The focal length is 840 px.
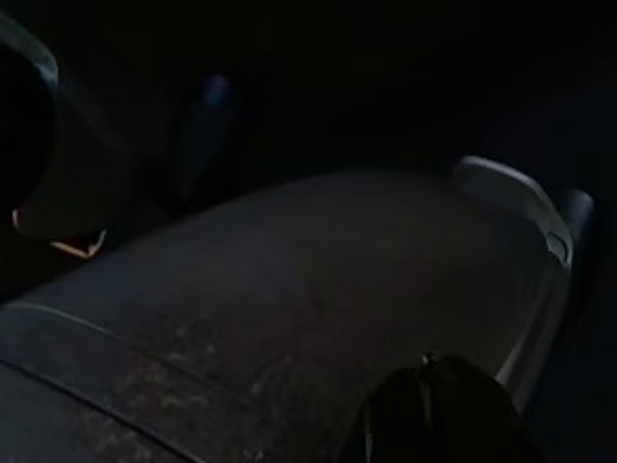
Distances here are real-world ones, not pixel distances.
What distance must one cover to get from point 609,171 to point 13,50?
0.424 meters

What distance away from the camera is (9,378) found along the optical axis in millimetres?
105

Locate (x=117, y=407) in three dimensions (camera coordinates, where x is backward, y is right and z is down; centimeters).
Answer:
(-10.6, -2.4, 2.2)

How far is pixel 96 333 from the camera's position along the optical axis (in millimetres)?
114

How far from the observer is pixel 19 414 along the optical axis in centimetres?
10.3

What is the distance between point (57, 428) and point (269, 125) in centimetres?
59.7

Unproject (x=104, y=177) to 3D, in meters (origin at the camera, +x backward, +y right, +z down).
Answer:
(-0.442, -0.105, -0.028)

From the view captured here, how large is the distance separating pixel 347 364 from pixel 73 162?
30.8cm

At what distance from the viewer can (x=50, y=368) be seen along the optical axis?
0.106m

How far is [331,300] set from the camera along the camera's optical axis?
0.441 feet

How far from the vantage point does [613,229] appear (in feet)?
1.962

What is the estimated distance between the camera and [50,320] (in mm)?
114

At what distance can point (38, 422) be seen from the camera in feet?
0.338

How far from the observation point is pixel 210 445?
10.4 cm

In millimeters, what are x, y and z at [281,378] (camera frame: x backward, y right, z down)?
(-117, -4, 21)
